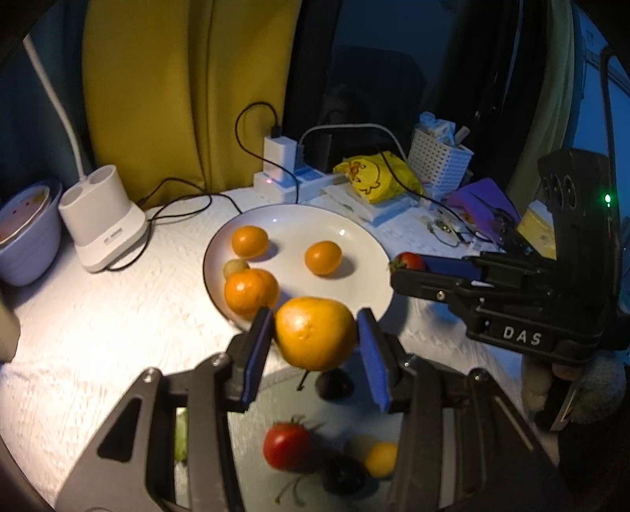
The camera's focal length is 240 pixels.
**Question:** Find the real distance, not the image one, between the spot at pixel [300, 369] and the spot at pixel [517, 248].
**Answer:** Roughly 41.4 cm

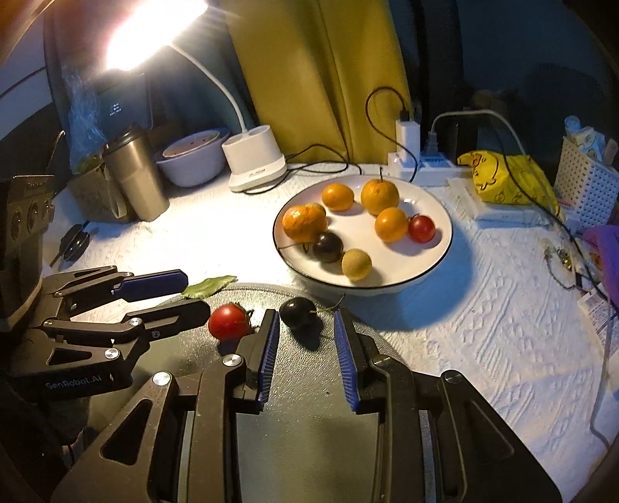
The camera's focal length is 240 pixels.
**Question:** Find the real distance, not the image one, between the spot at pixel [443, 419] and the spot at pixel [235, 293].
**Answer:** Roughly 20.0 cm

